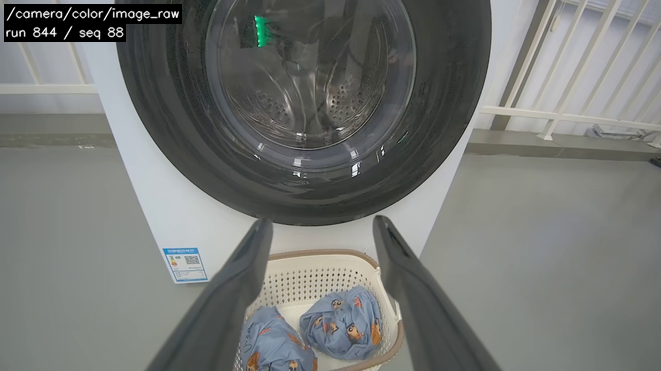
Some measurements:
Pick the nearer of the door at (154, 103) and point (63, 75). The door at (154, 103).
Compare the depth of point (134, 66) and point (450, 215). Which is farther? Point (450, 215).
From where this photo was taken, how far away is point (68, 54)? 0.959 m.
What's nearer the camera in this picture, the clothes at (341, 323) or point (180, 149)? Point (180, 149).
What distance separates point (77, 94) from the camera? 1.090 m.
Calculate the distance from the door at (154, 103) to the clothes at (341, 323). 0.437 m.
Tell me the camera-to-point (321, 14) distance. 0.335 m.
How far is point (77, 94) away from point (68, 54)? 0.198 m.
